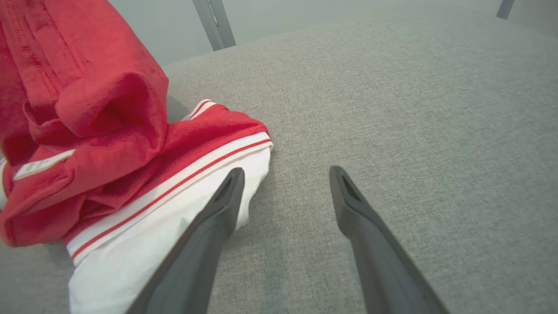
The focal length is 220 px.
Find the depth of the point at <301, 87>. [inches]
8.9

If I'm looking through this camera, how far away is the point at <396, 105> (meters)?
0.186

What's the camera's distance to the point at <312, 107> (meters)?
0.202

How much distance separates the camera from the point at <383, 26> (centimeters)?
30.0

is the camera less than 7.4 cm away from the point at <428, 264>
No.

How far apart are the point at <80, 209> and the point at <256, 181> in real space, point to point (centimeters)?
12.5

